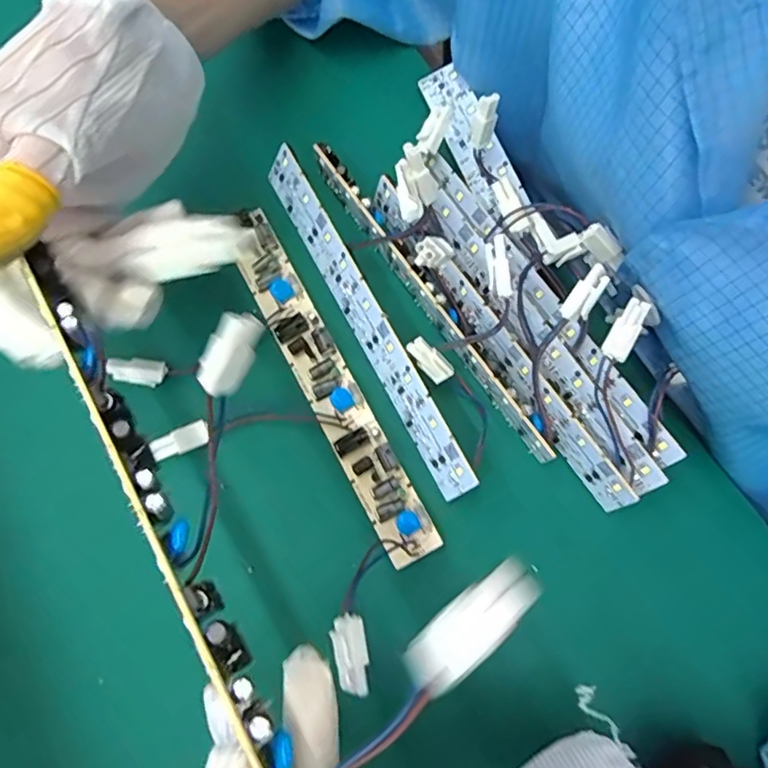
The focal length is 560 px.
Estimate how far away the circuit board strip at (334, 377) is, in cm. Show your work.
Edges: (241, 210), (426, 556)
Physical span ≈ 18.7 cm
Span in pixels = √((426 − 241)² + (556 − 210)²) = 392 px
Distance = focal length × physical span / span in pixels = 560 × 18.7 / 392 = 26.7 cm
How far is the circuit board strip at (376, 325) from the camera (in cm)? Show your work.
Edges: (277, 157), (464, 494)
Physical span ≈ 18.6 cm
Span in pixels = √((464 − 277)² + (494 − 157)²) = 385 px
Distance = focal length × physical span / span in pixels = 560 × 18.6 / 385 = 27.1 cm
